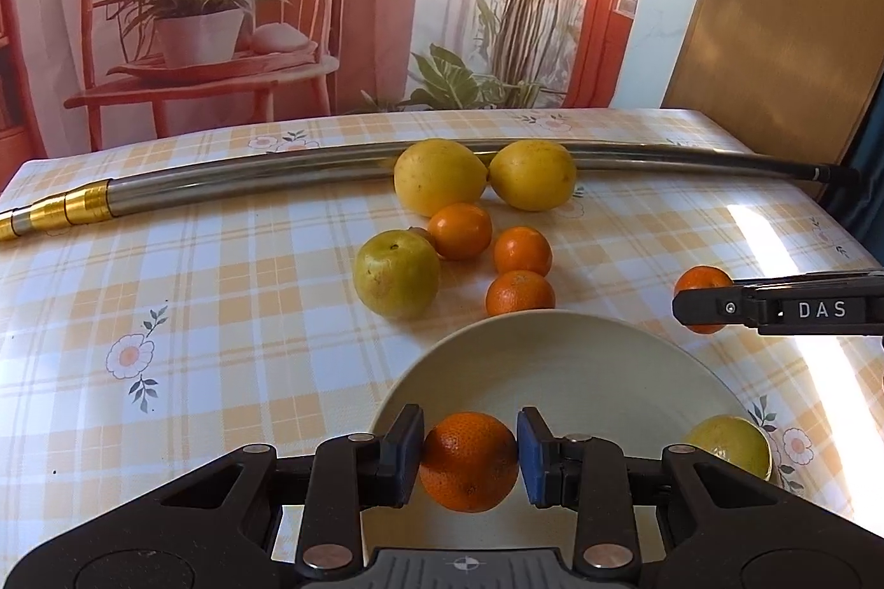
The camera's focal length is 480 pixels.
(1) If a sideways scanning beam hits the long metal pole near <95, 201> after the yellow-green fruit near <438, 173>, is it travelling toward the left or right?
Solution: Left.
(2) If a robot cleared objects in order of distance from the camera, farthest first, would the orange near <470, 455> be cleared before the long metal pole near <95, 201>?
Solution: No.
(3) If I drag the yellow-green fruit near <438, 173> straight away from the long metal pole near <95, 201>, which way does it move in the image, left or right?
Solution: Right.
(4) If the photo is cropped starting at the lower edge, would the orange near <470, 455> be removed before the long metal pole near <95, 201>?
Solution: Yes.
(5) If the camera faces along -z, as in OpenGL, which would have the smaller z coordinate, the orange near <470, 455> or the long metal pole near <95, 201>?
Solution: The long metal pole.
(6) Starting from the centre of the picture, which direction leads toward the cream plate near <597, 377>, left or right?
Solution: Right.
